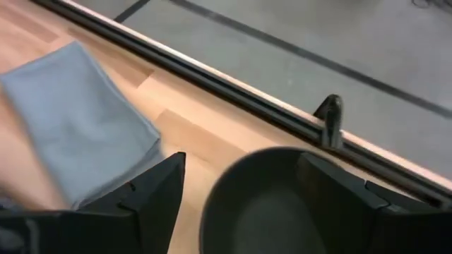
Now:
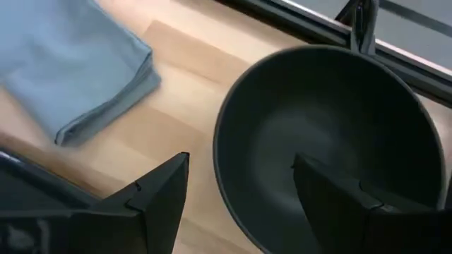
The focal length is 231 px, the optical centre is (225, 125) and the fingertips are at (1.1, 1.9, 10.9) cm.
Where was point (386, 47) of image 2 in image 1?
[351, 141]
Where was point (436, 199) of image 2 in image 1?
out of view
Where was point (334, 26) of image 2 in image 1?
[310, 123]
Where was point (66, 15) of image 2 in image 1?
[96, 101]
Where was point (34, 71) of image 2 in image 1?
[64, 146]
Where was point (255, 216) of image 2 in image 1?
out of view
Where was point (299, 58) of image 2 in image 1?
[283, 155]
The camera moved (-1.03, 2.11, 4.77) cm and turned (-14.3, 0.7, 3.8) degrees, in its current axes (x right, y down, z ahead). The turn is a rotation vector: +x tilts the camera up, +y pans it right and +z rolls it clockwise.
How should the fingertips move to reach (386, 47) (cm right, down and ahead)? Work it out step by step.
Match in image 1: (351, 141)
Lens distortion: small
Without the rotation = (351, 141) rotated by (14.3, -0.7, -3.8) degrees = (349, 74)
Disparity in x = 349 - 386 = -37 px
Pixels from centre = 349 - 225 = 124 px
Depth = (focal length · move right - pixels from centre · move ahead) / disparity = (231 · (-1.03) - 124 · 4.77) / (-37) = (-237.93 - 591.48) / (-37) = -829.41 / (-37) = 22.4 cm
Right of the camera ≈ 15.9 cm
Down from the camera ≈ -7.7 cm
Offset = (right, down, depth) - fingertips = (15.9, -7.7, 22.4) - (1.1, 1.9, 10.9) = (14.8, -9.6, 11.5) cm
Between the fingers? no
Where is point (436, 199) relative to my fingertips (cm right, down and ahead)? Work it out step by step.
Match in image 1: out of view, so can't triangulate
Depth ≈ 14.8 cm
Right of the camera ≈ 13.7 cm
Down from the camera ≈ 4.8 cm
Offset = (right, down, depth) - fingertips = (13.7, 4.8, 14.8) - (1.1, 1.9, 10.9) = (12.6, 2.9, 3.9) cm
Between the fingers? no
